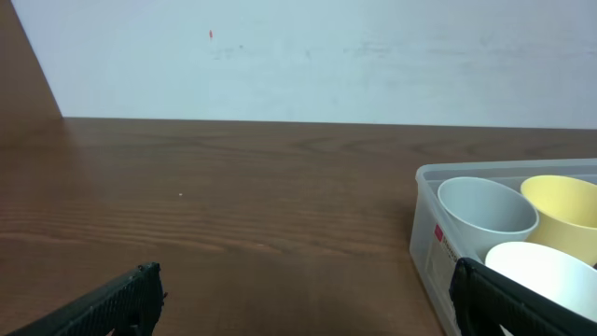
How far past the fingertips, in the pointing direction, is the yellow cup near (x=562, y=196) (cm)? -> 17.0
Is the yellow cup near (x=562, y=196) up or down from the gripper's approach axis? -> down
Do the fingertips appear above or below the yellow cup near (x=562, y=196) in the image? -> below
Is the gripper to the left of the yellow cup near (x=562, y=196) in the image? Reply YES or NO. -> YES
